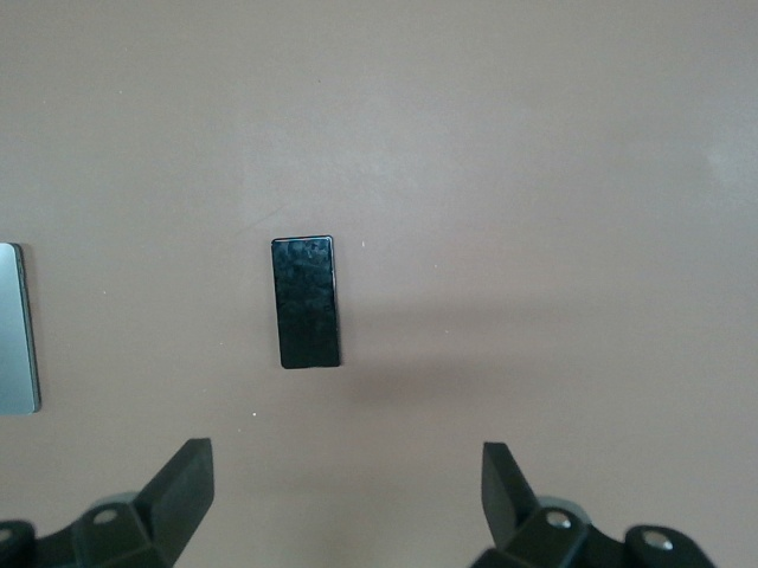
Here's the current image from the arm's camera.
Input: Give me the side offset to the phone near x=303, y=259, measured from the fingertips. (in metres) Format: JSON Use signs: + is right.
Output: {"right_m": -0.077}
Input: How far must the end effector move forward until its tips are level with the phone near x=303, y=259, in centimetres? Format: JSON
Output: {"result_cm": 38.4}
